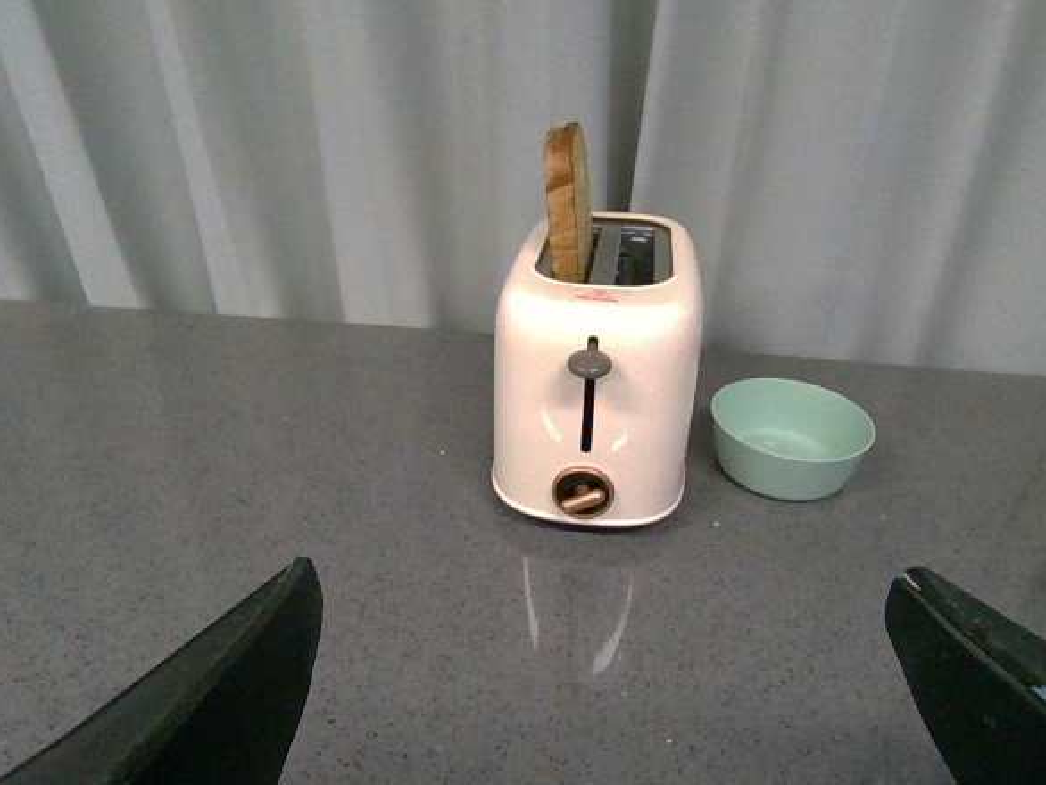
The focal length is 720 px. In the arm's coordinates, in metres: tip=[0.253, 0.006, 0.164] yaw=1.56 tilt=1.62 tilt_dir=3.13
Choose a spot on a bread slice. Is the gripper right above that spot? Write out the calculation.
Bread slice: pixel (564, 147)
Where the gripper would land: below the image
Error right in the image ≈ 0.011 m
Error up in the image ≈ 0.394 m
Image right, in the arm's axes = (cos(yaw), sin(yaw)) = (cos(1.56), sin(1.56)) = (0.011, 1.000)
Image up, in the arm's axes = (-sin(yaw), cos(yaw)) = (-1.000, 0.011)
Move = error right * image right + error up * image up = 0.011 * (0.011, 1.000) + 0.394 * (-1.000, 0.011) = (-0.394, 0.015) m
New position = tip + move = (0.253, 0.006) + (-0.394, 0.015) = (-0.141, 0.021) m
Distance to move = sqrt((-0.394)^2 + 0.015^2) = 0.394 m
Lined up (within 0.02 m)? 0.394 >= 0.02, so no
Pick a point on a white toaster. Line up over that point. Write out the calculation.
White toaster: pixel (597, 355)
Where the gripper would land: below the image
Error right in the image ≈ 0.029 m
Error up in the image ≈ 0.286 m
Image right, in the arm's axes = (cos(yaw), sin(yaw)) = (cos(1.56), sin(1.56)) = (0.011, 1.000)
Image up, in the arm's axes = (-sin(yaw), cos(yaw)) = (-1.000, 0.011)
Move = error right * image right + error up * image up = 0.029 * (0.011, 1.000) + 0.286 * (-1.000, 0.011) = (-0.286, 0.032) m
New position = tip + move = (0.253, 0.006) + (-0.286, 0.032) = (-0.033, 0.038) m
Distance to move = sqrt((-0.286)^2 + 0.032^2) = 0.288 m
Lined up to begin with (within 0.02 m)? 0.288 >= 0.02, so no
